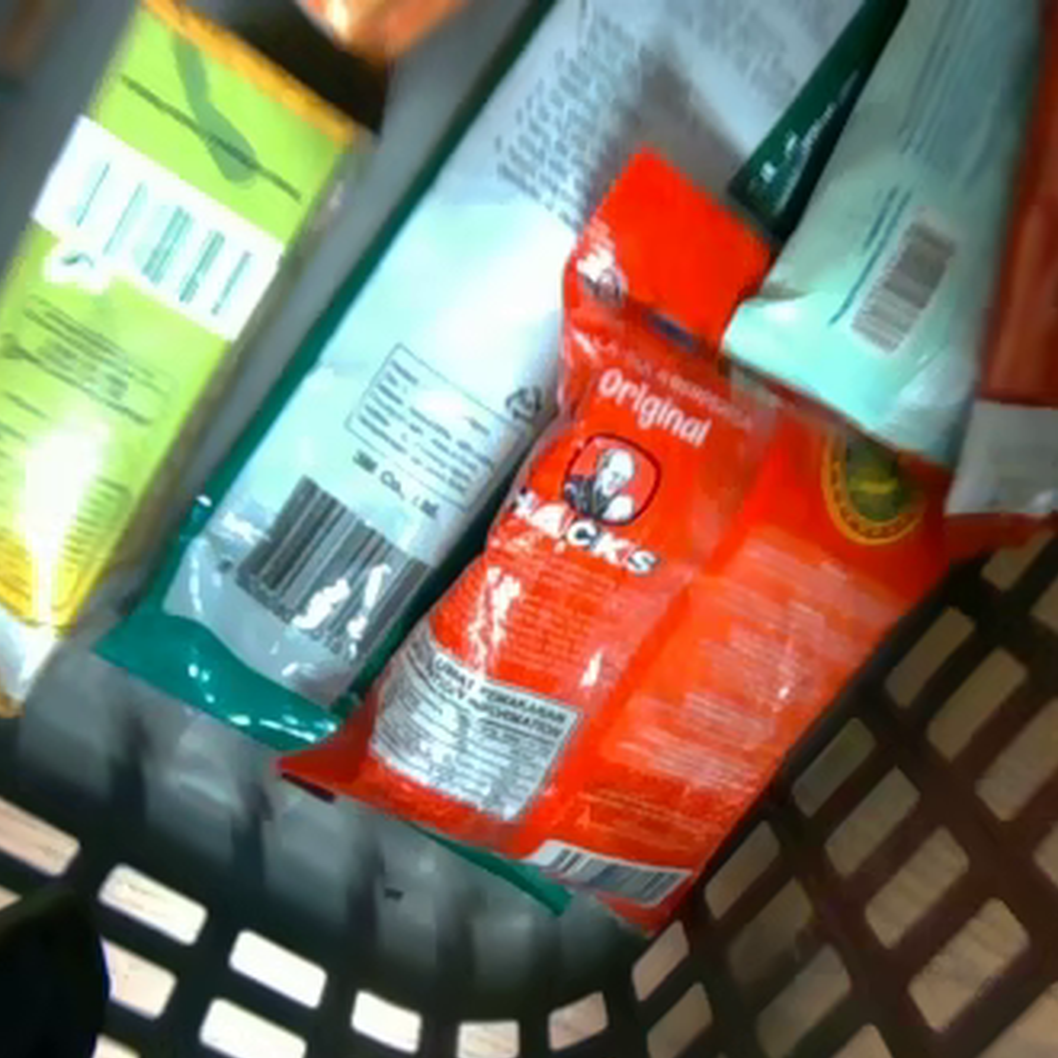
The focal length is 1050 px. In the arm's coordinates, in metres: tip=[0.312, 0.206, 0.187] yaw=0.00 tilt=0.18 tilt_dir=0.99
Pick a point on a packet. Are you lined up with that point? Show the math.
Packet: at (209, 145)
Spot straight below the gripper: (534, 576)
Offset right in the image ≈ -0.052 m
Offset up in the image ≈ 0.077 m
Image right, in the arm's axes = (cos(yaw), sin(yaw)) = (cos(0.00), sin(0.00)) = (1.000, 0.000)
Image up, in the arm's axes = (-sin(yaw), cos(yaw)) = (0.000, 1.000)
Move = offset right * image right + offset up * image up = -0.052 * (1.000, 0.000) + 0.077 * (0.000, 1.000) = (-0.052, 0.077) m
Target = tip + move = (0.312, 0.206) + (-0.052, 0.077) = (0.260, 0.283) m
Length of the move = sqrt((-0.052)^2 + 0.077^2) = 0.093 m
Lined up (within 0.02 m)? 0.093 >= 0.02, so no
